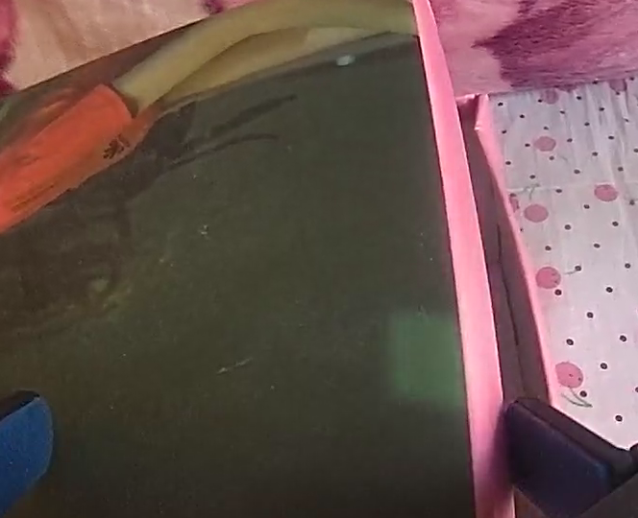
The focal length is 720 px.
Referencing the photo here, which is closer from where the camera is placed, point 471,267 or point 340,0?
point 471,267

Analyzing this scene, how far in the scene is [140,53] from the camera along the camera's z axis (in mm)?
215

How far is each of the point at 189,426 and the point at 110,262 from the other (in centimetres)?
5.2

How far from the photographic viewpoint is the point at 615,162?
367 millimetres

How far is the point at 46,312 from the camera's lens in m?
0.164

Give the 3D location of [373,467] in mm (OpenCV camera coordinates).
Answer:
(9, 35, 117)

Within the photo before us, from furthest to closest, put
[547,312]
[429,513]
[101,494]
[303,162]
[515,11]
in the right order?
[515,11], [547,312], [303,162], [101,494], [429,513]

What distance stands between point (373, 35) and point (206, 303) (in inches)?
3.36

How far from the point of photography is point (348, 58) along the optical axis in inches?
7.07

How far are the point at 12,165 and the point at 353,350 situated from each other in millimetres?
132

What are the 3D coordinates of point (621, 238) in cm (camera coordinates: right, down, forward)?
(15.1, -1.0, 33.4)

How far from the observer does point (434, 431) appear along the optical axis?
0.387ft

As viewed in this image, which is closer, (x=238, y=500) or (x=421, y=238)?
(x=238, y=500)

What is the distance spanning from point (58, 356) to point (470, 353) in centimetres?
9.1

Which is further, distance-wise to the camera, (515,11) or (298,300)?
(515,11)

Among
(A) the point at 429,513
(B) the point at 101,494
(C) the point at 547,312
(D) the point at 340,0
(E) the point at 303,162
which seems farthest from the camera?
(C) the point at 547,312

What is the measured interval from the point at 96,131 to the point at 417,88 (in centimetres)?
9.4

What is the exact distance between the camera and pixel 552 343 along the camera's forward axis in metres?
0.310

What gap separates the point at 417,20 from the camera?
0.181 m

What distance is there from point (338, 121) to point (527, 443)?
87 millimetres

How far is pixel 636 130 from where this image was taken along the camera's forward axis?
0.378m

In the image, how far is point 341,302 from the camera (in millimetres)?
139

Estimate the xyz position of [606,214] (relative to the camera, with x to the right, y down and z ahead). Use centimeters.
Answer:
(14.8, -2.2, 34.6)
